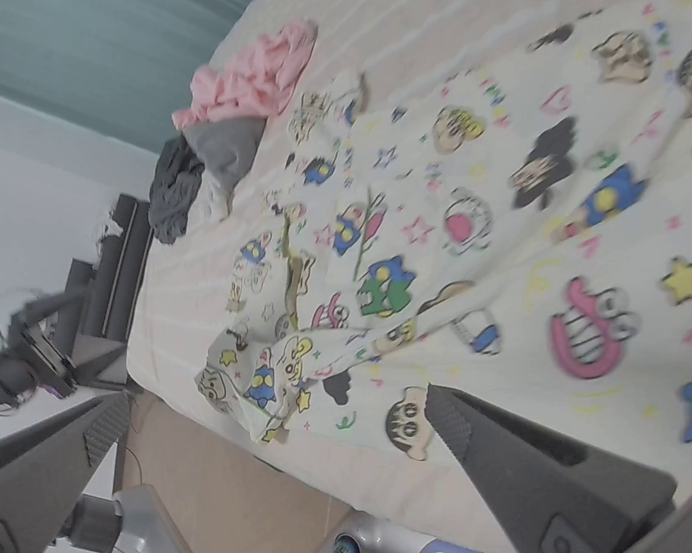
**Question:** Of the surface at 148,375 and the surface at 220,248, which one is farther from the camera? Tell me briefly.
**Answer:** The surface at 148,375 is farther.

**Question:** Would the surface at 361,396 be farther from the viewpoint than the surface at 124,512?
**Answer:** No

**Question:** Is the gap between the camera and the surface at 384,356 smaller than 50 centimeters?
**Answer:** Yes

